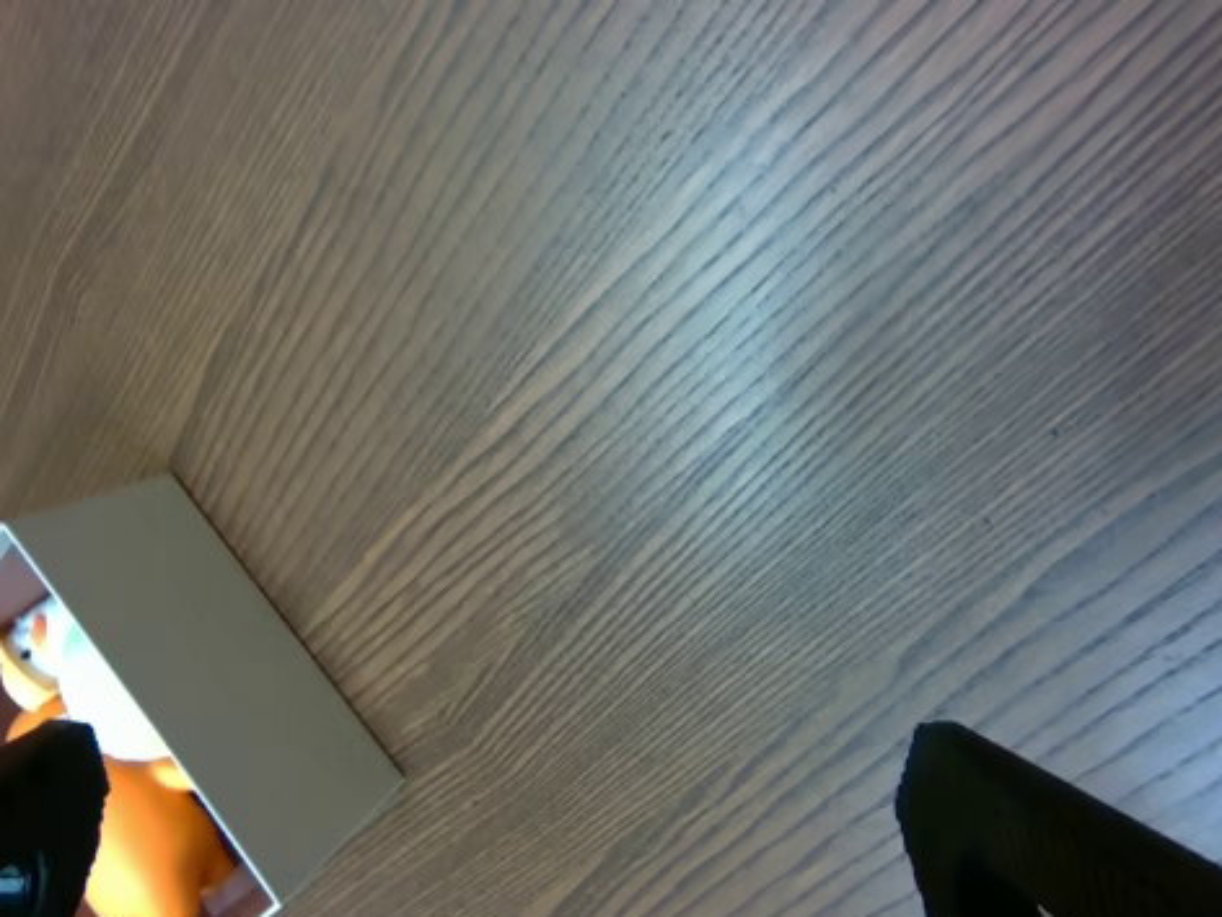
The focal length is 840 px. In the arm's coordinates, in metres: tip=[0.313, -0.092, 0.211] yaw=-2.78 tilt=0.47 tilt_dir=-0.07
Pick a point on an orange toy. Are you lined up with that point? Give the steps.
Orange toy: pixel (161, 858)
Going straight down, the gripper lands at: (762, 429)
Offset right in the picture ~ -0.256 m
Offset up in the picture ~ -0.227 m
Picture right, in the arm's axes = (cos(yaw), sin(yaw)) = (cos(-2.78), sin(-2.78)) = (-0.935, -0.354)
Picture up, in the arm's axes = (-sin(yaw), cos(yaw)) = (0.354, -0.935)
Move = offset right * picture right + offset up * picture up = -0.256 * (-0.935, -0.354) + (-0.227) * (0.354, -0.935) = (0.159, 0.303) m
New position = tip + move = (0.313, -0.092) + (0.159, 0.303) = (0.472, 0.211) m
Distance to move = sqrt(0.159**2 + 0.303**2) = 0.342 m
Lined up (within 0.02 m)? 0.342 >= 0.02, so no
